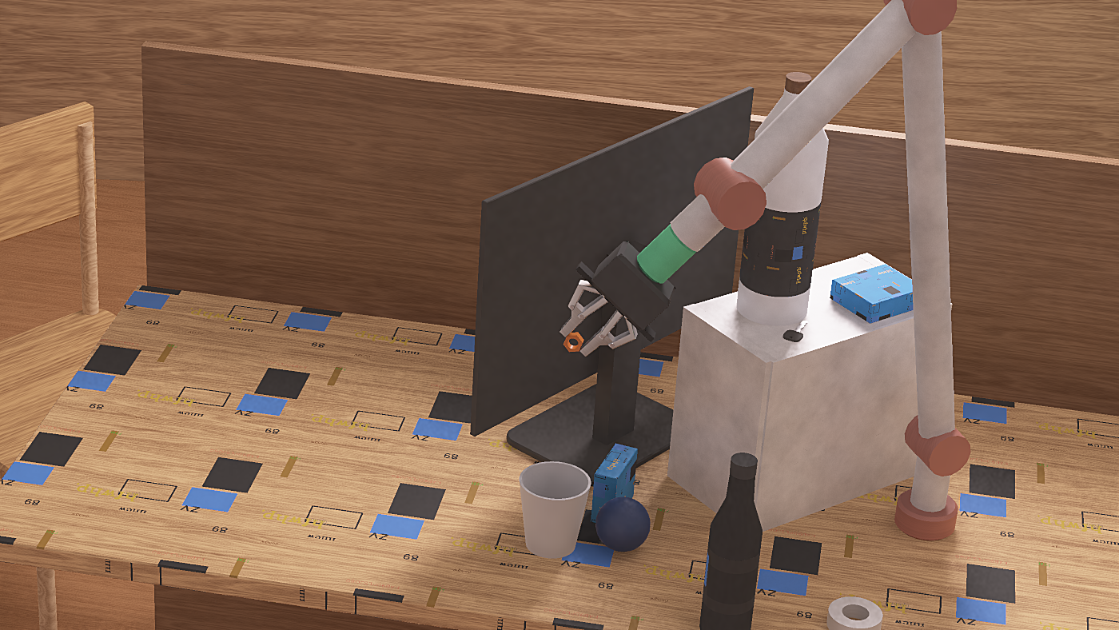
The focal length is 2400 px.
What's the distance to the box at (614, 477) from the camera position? 2.94 m
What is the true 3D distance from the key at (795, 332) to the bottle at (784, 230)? 0.13 m
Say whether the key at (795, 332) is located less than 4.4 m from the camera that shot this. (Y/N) Y
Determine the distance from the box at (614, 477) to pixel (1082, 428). 0.72 m
